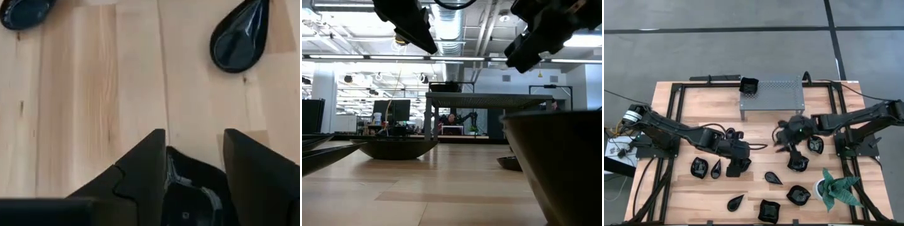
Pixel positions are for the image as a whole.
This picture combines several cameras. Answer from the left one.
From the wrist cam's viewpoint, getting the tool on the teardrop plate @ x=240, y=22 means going up.
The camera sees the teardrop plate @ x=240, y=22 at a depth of 27.2 cm.
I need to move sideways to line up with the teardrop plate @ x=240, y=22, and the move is 5.7 cm to the right.
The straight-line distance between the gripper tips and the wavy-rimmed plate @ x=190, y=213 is 14.2 cm.
